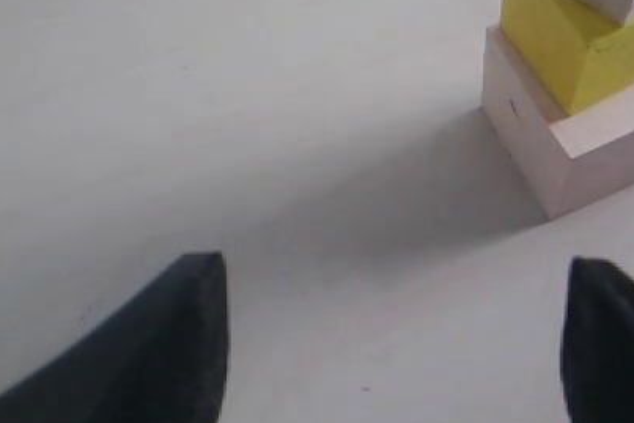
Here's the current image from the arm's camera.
Which direction, right or left, would the yellow cube near (584, 55) travel in this view if relocated farther from the gripper on the same side?
Answer: right
Would a small rightward step of the gripper, as seen by the wrist camera, shrink its side-to-side gap to the small wooden cube near (589, 156)?
Answer: yes
If the next step is backing off from the yellow cube near (584, 55), which way, right or left in the camera image, should the gripper head?
Answer: left
Is a left pan the correct fix for the small wooden cube near (589, 156) being off-centre?
Answer: no
